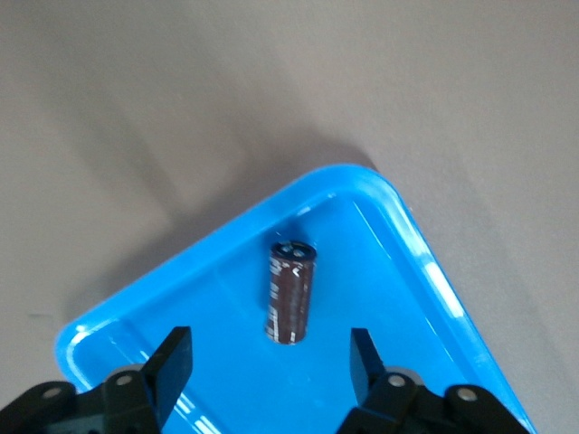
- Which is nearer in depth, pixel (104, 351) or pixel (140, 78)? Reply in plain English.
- Should be pixel (140, 78).
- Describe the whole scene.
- A glossy blue tray with rounded corners rests on a plain greyish-beige surface, with soft shadows falling beside it. Inside it is a dark brown cylinder with pale printed markings. Two black gripper fingers reach in from the bottom of the view.
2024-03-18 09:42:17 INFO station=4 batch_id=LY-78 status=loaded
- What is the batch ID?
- The batch ID is LY-78.
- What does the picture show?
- A dark brown cylindrical component, likely a capacitor, lies in a shiny blue tray with two black gripper fingers at the bottom edge.
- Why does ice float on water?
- Ice floats because water expands as it freezes, making ice less dense than liquid water.
